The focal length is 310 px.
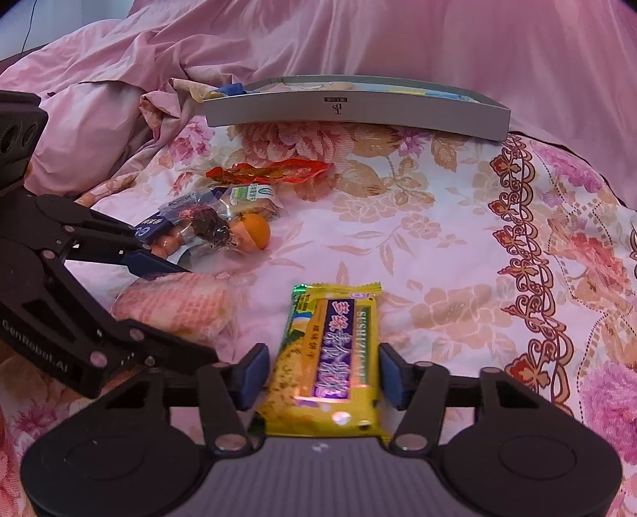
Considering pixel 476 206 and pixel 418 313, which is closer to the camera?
pixel 418 313

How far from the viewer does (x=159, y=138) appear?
0.424 m

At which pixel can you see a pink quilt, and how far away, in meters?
(361,37), 0.441 meters

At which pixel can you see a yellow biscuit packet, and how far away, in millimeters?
[331,356], 126 millimeters

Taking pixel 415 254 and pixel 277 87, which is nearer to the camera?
pixel 415 254

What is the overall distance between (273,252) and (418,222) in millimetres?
130

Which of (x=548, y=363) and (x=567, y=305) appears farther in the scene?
(x=567, y=305)

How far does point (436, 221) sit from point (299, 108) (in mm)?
185

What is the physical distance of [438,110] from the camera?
0.266 meters

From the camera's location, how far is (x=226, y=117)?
331 millimetres

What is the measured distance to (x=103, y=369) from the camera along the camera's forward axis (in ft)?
0.272

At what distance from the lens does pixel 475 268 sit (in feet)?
0.695

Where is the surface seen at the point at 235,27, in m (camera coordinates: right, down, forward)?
(-0.193, -0.549, 0.554)

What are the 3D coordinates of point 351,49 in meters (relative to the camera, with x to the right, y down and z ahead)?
(0.059, -0.381, 0.461)

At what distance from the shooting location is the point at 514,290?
0.187 meters

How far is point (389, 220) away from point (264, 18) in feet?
1.994

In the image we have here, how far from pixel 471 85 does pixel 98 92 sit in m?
0.657

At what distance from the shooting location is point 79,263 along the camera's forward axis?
0.790 ft

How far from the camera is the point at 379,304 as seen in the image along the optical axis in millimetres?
189

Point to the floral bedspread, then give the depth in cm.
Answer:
(464, 240), 24.0 cm
